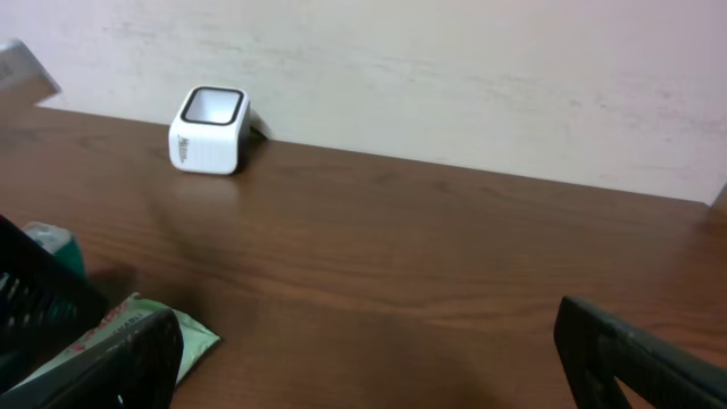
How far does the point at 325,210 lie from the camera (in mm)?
432

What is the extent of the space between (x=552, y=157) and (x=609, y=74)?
0.127 m

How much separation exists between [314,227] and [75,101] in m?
0.512

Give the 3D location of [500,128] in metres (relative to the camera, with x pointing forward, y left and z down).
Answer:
(0.533, -0.203, -0.107)

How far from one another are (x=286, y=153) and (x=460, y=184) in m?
0.256

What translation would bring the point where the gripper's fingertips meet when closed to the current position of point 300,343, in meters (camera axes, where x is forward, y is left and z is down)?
(0.182, 0.045, 0.071)

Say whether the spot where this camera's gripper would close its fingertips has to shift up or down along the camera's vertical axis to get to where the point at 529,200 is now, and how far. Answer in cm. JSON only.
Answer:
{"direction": "up", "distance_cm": 3.8}

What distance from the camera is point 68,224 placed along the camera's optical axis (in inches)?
14.25

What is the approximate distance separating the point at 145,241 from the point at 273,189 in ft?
0.508

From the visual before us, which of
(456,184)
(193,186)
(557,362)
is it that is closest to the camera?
(557,362)

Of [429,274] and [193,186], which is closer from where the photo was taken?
[429,274]

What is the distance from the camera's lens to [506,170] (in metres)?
0.564

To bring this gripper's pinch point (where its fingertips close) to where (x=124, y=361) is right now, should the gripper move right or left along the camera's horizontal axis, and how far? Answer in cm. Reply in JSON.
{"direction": "left", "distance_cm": 4.4}

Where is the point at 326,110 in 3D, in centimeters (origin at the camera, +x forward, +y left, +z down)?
(55.5, 5.1, -13.9)

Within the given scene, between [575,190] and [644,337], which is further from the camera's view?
[575,190]

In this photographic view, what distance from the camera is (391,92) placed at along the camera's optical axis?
20.79 inches

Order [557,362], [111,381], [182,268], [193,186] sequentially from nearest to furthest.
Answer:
[111,381] → [557,362] → [182,268] → [193,186]

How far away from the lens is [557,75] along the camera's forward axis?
0.489 metres

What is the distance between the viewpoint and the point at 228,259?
0.346m

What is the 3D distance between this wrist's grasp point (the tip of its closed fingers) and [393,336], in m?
0.210

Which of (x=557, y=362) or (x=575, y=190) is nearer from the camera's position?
(x=557, y=362)

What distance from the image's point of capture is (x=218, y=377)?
0.247 metres

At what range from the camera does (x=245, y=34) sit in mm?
524

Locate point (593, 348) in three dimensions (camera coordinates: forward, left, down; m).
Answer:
(0.075, -0.048, 0.030)

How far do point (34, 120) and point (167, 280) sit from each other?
440 mm

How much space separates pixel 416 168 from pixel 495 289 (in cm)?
24.4

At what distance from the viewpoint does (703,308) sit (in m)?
0.356
